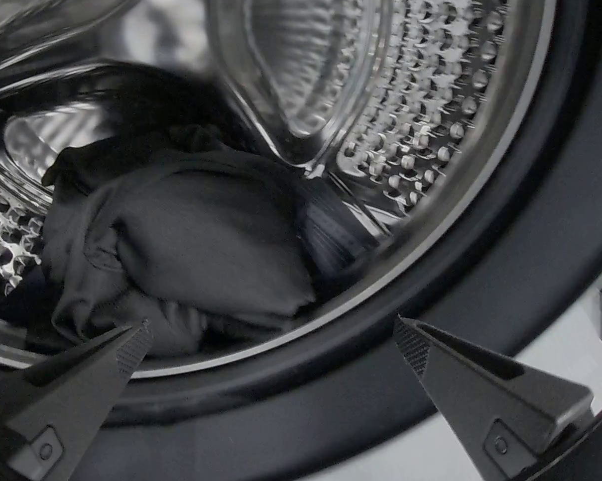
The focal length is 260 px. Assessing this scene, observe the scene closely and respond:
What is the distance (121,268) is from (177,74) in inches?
7.16

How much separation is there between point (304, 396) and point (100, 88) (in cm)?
28.6

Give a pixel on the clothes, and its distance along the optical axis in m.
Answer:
(188, 240), 0.119 m

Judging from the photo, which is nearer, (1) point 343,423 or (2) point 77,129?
(1) point 343,423

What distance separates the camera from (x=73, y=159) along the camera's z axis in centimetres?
13.2

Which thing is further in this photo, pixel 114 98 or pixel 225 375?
pixel 114 98

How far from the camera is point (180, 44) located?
16.4 cm

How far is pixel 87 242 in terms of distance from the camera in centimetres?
11.3

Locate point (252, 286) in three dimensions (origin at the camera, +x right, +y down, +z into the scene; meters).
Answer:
(-0.024, 0.024, 0.131)

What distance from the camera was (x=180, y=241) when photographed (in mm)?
118

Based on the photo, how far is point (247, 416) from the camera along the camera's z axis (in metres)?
0.120

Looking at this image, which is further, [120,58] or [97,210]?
[120,58]

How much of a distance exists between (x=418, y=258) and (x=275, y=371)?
0.324 ft

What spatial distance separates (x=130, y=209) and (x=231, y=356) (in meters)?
0.096

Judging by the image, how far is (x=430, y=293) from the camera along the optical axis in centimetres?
13.4

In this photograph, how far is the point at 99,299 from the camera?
0.362ft

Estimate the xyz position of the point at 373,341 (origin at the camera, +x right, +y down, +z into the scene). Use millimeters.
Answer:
(40, 56, 140)

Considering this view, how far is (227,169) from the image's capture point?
5.62 inches
